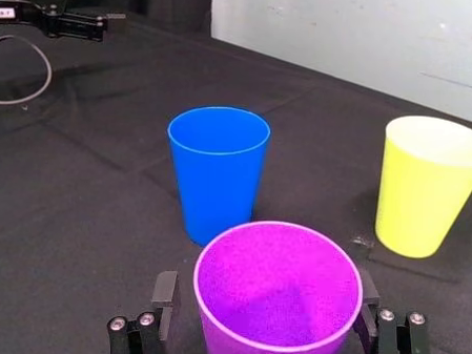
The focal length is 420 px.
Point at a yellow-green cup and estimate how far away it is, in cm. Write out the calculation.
Position in the image: (417, 221)
Edge pixels: (380, 241), (451, 122)
Size in the image = sqrt((451 - 380)^2 + (241 - 122)^2) = 139 px
Actual size: about 9.5 cm
Depth = focal length * actual size / size in the image = 420 * 9.5 / 139 = 28.7 cm
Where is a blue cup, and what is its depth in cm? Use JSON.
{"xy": [219, 142], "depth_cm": 30.0}
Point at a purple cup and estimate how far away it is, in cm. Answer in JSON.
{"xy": [280, 291], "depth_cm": 20.0}
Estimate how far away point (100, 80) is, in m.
0.533
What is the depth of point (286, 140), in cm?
41.8
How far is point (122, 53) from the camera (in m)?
0.630
